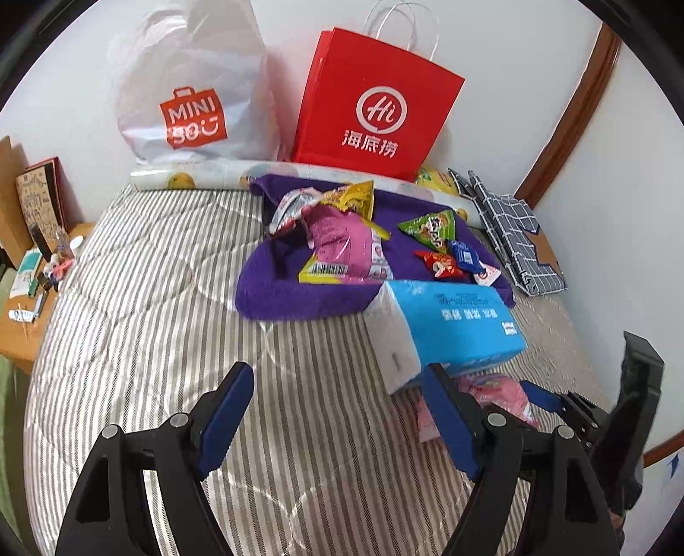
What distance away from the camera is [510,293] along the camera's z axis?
0.328 meters

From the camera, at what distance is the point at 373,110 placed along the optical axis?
36.1 centimetres

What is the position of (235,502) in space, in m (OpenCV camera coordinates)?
(-0.071, 0.148, 0.119)

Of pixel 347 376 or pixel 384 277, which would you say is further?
pixel 384 277

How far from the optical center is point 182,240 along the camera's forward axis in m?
0.264

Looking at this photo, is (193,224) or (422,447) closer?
(422,447)

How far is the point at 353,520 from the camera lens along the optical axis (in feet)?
0.423

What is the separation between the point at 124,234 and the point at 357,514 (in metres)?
0.375

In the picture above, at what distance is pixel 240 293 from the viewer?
0.703 feet

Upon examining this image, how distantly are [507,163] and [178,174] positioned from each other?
769 mm

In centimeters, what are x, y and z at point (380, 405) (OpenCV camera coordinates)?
(3.2, 10.5, 20.2)

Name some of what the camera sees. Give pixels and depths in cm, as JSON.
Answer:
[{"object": "red paper bag", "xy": [376, 104], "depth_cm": 35.3}, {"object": "purple towel", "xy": [273, 294], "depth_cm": 21.4}, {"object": "white MINISO bag", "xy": [191, 95], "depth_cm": 24.3}, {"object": "rolled mat", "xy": [191, 179], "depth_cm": 30.9}, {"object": "blue tissue pack", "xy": [458, 320], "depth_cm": 21.2}, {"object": "pink bag", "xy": [342, 249], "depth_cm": 25.6}]

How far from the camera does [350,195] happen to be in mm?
299

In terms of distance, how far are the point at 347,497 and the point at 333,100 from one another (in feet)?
1.544

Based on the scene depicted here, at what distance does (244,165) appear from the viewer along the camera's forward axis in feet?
1.092

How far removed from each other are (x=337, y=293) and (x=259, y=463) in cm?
15.2

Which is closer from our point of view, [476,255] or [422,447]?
[422,447]

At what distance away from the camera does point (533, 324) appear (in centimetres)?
35.5
